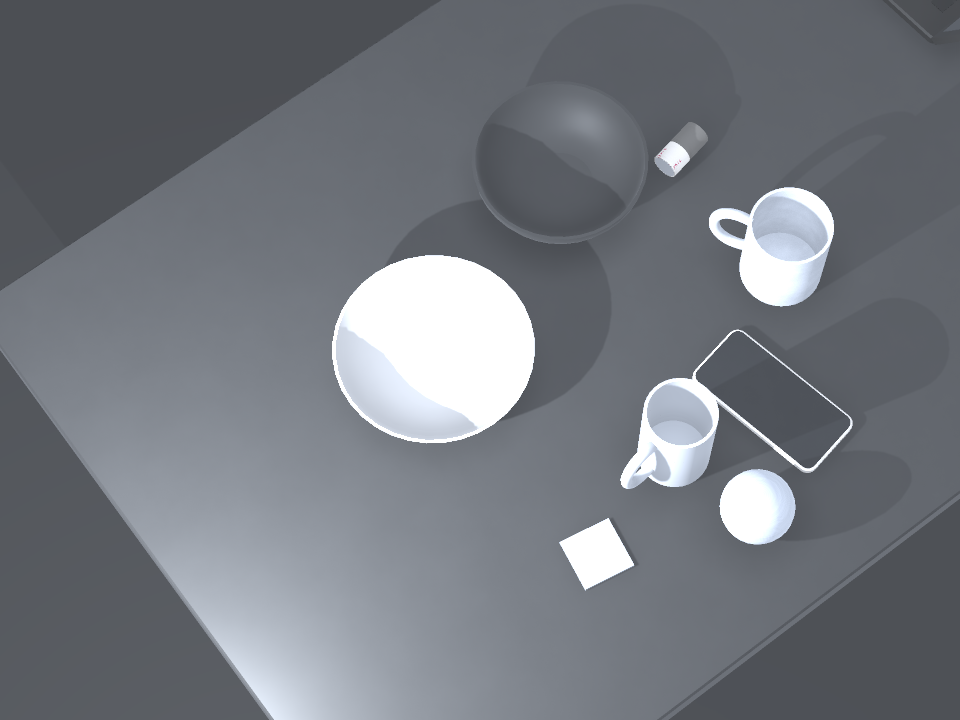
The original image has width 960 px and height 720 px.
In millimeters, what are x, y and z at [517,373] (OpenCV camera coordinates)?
(34, 12, 2134)

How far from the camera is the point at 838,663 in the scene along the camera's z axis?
9.331 feet

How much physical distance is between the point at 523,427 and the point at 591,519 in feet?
0.353

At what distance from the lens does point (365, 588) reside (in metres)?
2.095

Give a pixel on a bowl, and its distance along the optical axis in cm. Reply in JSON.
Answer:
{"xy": [433, 349], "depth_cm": 217.5}

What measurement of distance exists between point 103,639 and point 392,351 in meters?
0.865

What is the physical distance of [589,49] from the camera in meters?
2.294

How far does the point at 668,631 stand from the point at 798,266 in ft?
1.138

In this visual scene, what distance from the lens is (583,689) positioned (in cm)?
205.9

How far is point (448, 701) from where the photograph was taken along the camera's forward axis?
80.96 inches

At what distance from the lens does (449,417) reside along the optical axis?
2148mm

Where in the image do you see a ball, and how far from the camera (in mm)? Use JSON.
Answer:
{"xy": [757, 506], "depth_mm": 2050}

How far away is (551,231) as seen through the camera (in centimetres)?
221.0

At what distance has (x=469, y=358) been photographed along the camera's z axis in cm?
217.1

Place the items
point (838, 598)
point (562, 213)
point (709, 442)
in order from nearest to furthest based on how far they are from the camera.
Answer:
1. point (709, 442)
2. point (562, 213)
3. point (838, 598)

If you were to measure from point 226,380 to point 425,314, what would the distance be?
0.637ft

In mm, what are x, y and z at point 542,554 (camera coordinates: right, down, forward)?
(56, 175, 2105)

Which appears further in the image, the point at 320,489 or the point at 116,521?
the point at 116,521

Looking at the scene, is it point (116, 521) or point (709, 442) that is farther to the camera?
point (116, 521)
